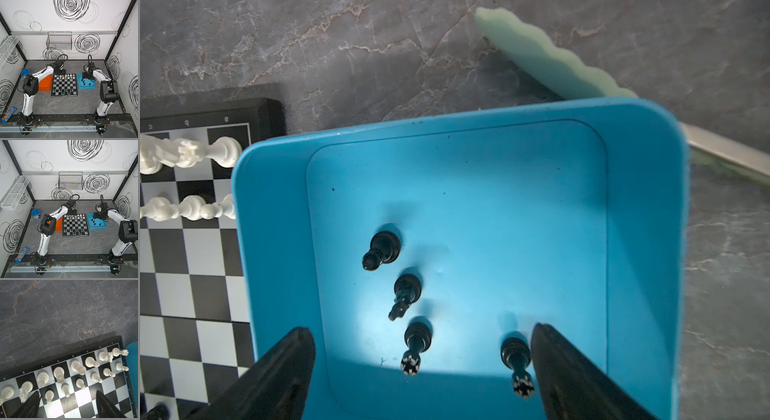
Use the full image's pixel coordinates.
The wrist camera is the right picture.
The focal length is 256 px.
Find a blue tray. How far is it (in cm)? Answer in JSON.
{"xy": [640, 219], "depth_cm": 10.8}
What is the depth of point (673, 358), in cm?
9.0
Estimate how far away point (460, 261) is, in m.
0.16
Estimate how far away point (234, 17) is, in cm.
17.3
